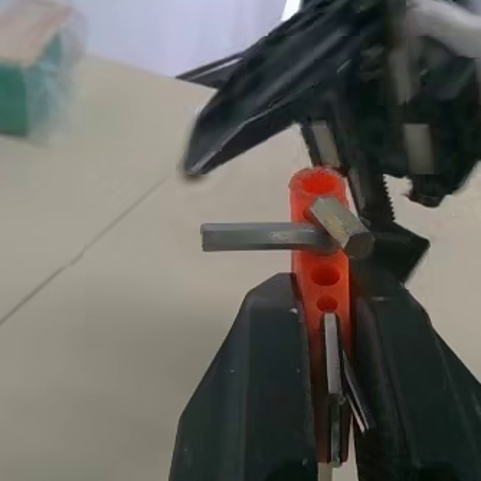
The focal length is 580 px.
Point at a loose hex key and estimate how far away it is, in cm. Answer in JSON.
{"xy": [261, 239], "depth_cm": 8.9}
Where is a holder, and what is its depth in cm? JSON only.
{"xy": [304, 258], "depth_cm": 8.5}
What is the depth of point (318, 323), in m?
0.081
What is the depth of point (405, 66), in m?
0.171
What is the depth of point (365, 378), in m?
0.074
